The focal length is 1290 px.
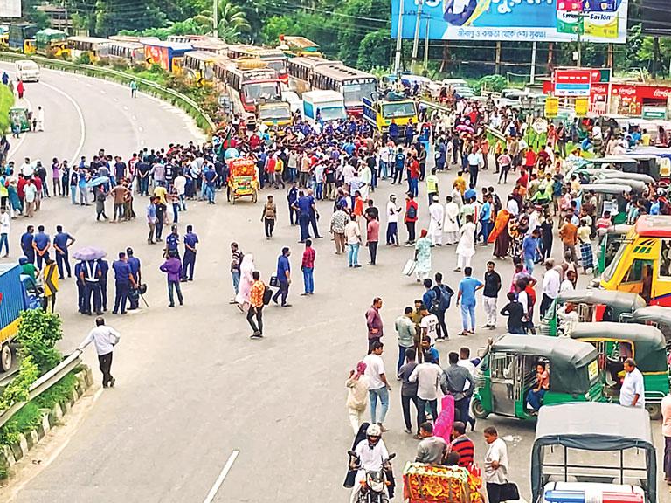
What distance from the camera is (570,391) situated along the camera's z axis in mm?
17011

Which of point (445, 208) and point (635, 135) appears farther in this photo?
point (635, 135)

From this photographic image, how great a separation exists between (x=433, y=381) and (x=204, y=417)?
356cm

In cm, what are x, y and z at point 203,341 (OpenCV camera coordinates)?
(-236, 160, 2299)

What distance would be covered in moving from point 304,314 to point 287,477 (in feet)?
29.2

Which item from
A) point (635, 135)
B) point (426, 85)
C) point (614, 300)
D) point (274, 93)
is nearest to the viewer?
point (614, 300)

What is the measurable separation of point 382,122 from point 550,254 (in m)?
22.5

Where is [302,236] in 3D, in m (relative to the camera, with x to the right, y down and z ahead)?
(-0.80, -0.37, 31.30)

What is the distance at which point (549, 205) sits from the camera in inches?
1268

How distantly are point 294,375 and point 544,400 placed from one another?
490 centimetres

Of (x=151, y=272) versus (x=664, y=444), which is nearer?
(x=664, y=444)

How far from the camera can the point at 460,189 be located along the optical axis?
33.4m

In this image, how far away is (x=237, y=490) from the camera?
1565 cm

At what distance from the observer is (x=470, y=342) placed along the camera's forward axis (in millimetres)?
22344

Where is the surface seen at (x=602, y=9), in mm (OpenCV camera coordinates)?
(15847, -14394, 76394)

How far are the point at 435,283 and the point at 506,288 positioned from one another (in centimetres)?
291

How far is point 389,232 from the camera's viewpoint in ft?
102

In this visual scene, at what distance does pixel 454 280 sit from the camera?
89.7 feet

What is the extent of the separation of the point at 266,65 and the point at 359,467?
59749mm

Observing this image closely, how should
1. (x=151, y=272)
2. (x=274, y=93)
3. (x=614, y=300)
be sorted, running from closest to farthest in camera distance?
(x=614, y=300) < (x=151, y=272) < (x=274, y=93)

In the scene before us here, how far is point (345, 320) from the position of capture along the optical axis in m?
24.3

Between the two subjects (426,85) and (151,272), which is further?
(426,85)

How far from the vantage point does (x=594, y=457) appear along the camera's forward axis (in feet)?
45.8
